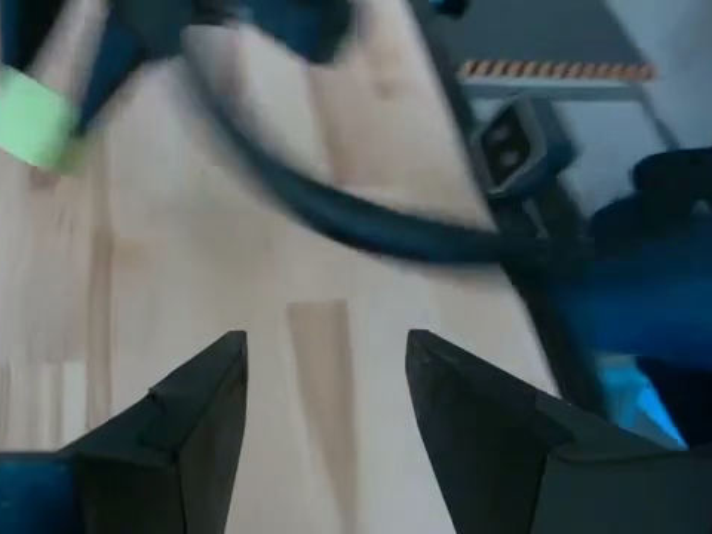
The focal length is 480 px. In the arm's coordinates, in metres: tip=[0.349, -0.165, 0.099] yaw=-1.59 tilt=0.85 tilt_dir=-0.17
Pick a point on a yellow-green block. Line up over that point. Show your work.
Yellow-green block: pixel (30, 113)
Going straight down, the gripper lands at: (269, 439)
Offset right in the picture: about -0.099 m
Offset up in the picture: about 0.099 m
Picture right, in the arm's axes = (cos(yaw), sin(yaw)) = (cos(-1.59), sin(-1.59)) = (-0.019, -1.000)
Picture up, in the arm's axes = (-sin(yaw), cos(yaw)) = (1.000, -0.019)
Move = offset right * picture right + offset up * picture up = -0.099 * (-0.019, -1.000) + 0.099 * (1.000, -0.019) = (0.101, 0.097) m
Target = tip + move = (0.349, -0.165) + (0.101, 0.097) = (0.450, -0.068) m
Length of the move = sqrt(0.101^2 + 0.097^2) = 0.140 m
Already lined up (within 0.02 m)? 0.140 >= 0.02, so no
